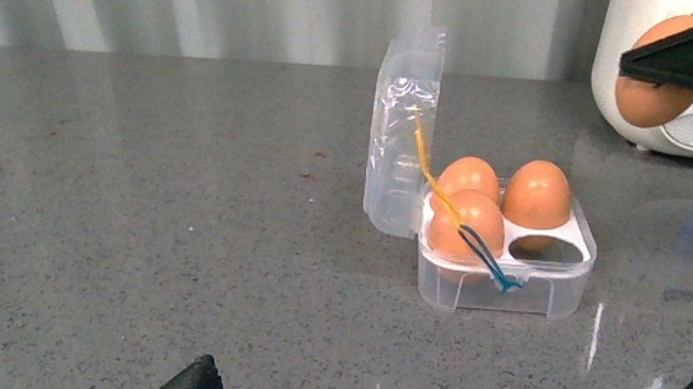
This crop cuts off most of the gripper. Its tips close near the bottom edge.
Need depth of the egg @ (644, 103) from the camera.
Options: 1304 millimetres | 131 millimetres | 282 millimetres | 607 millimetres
282 millimetres
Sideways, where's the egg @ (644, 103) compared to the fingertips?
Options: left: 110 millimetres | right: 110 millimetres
right: 110 millimetres
